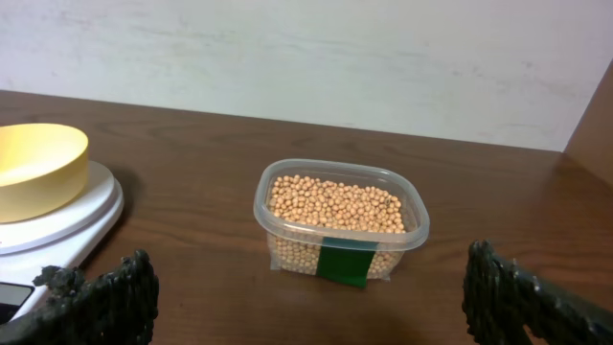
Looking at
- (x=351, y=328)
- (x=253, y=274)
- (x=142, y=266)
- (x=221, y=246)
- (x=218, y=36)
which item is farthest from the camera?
(x=218, y=36)

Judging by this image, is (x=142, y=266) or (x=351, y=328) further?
(x=351, y=328)

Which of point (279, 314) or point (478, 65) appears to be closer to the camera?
point (279, 314)

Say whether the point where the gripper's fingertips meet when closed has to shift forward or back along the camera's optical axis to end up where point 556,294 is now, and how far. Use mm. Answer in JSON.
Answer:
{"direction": "back", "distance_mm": 33}

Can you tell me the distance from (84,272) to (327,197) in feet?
0.765

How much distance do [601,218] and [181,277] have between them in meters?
0.567

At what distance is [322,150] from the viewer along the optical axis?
0.523 meters

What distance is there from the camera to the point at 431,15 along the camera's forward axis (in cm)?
52.2

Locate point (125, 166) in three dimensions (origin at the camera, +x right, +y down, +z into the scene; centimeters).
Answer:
(-24.6, -0.6, 42.9)

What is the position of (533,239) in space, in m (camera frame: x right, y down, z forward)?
(0.292, 0.086, 0.390)

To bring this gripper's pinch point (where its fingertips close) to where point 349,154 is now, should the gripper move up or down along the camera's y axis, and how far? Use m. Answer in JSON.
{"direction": "up", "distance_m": 0.062}

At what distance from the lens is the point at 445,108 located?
1.981ft

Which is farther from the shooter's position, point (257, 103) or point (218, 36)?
point (257, 103)

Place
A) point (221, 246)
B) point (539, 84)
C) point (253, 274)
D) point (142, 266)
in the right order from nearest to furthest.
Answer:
point (142, 266)
point (253, 274)
point (221, 246)
point (539, 84)

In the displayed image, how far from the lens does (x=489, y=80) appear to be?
57.6 centimetres

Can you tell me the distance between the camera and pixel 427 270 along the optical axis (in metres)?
0.320

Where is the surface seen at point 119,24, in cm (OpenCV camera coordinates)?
(-31.6, -25.1, 52.9)

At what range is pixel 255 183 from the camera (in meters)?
0.421

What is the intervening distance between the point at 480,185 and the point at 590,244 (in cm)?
14.7

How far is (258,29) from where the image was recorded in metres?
0.533

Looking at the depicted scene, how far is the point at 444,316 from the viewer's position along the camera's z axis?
273 millimetres

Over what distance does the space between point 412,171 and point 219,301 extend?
0.359 metres

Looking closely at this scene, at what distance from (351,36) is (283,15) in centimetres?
12.4

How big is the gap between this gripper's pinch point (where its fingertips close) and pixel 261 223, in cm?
17.2

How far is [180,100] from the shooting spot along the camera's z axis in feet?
1.960

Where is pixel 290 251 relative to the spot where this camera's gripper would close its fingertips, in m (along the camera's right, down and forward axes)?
(-0.011, 0.036, 0.180)

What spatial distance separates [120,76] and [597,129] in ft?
2.942
